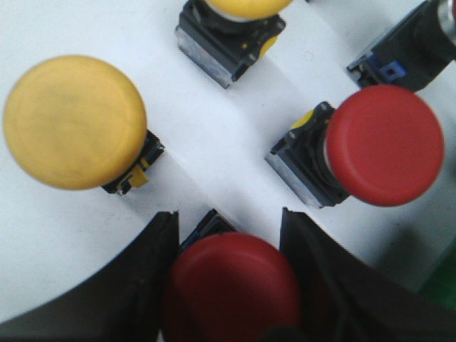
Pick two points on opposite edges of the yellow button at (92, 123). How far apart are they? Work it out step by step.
True size ≈ 3.7 cm
Endpoints: (14, 158), (143, 102)
Apparent size = √((143 − 14)² + (158 − 102)²) = 141 px
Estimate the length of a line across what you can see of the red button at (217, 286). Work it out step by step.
True size ≈ 3.8 cm
Endpoints: (166, 286), (298, 286)
Apparent size = 298 − 166 = 132 px
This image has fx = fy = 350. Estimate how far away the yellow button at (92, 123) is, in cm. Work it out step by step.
Distance from the camera = focal length × true size ÷ apparent size = 350 × 3.7 ÷ 141 = 9.2 cm
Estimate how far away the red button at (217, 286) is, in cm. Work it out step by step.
Distance from the camera = focal length × true size ÷ apparent size = 350 × 3.8 ÷ 132 = 10.1 cm
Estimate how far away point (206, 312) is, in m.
0.095
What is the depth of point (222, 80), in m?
0.173
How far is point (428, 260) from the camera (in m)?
0.188
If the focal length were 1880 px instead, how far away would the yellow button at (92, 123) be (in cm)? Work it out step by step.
Distance from the camera = focal length × true size ÷ apparent size = 1880 × 3.7 ÷ 141 = 49.3 cm
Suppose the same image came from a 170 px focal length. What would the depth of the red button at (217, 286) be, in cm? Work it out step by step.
Distance from the camera = focal length × true size ÷ apparent size = 170 × 3.8 ÷ 132 = 4.9 cm
